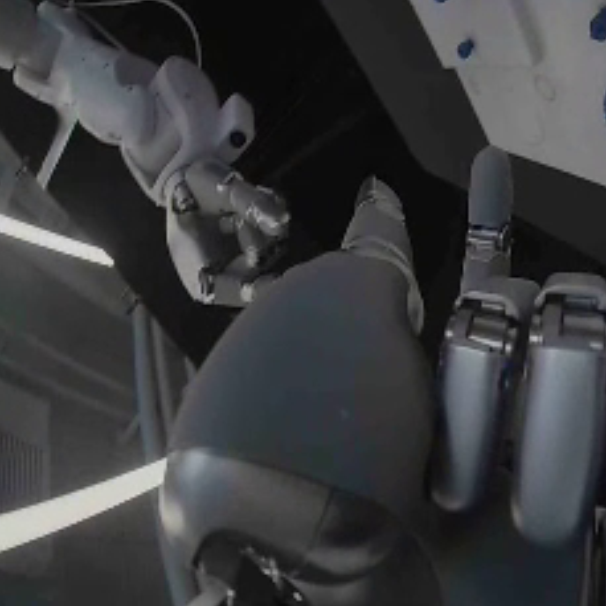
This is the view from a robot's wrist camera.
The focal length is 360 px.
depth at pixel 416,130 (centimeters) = 64.7
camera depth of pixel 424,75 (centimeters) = 45.8
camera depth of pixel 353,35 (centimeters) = 59.5
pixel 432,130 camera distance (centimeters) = 57.3
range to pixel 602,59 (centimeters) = 16.5
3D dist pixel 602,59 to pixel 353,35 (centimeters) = 52.0
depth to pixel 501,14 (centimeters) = 21.7
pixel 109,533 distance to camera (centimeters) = 196.1
